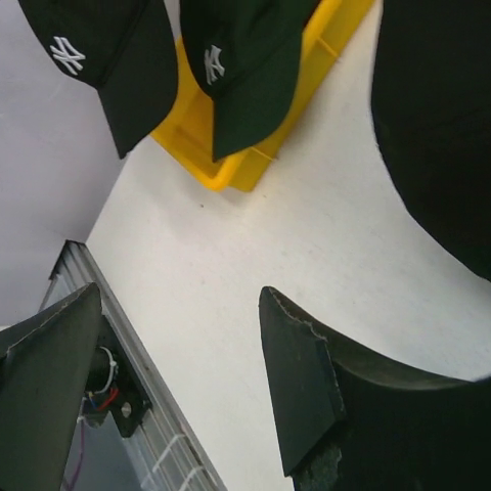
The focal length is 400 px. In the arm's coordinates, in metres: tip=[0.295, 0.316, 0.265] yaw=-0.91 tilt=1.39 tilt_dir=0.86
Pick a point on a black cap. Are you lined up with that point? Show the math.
Black cap: at (115, 46)
Spot straight below the gripper: (422, 362)
Gap right in the image ≈ -0.133 m
Gap up in the image ≈ 0.274 m
Image right, in the arm's axes = (cos(yaw), sin(yaw)) = (cos(-0.91), sin(-0.91)) = (0.614, -0.790)
Image up, in the arm's axes = (-sin(yaw), cos(yaw)) = (0.790, 0.614)
Move = gap right · image right + gap up · image up = -0.133 · (0.614, -0.790) + 0.274 · (0.790, 0.614) = (0.135, 0.273) m
New position = tip + move = (0.295, 0.316) + (0.135, 0.273) = (0.430, 0.589) m
Distance to move = √(0.135² + 0.273²) = 0.305 m
Lined up (within 0.02 m)? 0.305 ≥ 0.02, so no
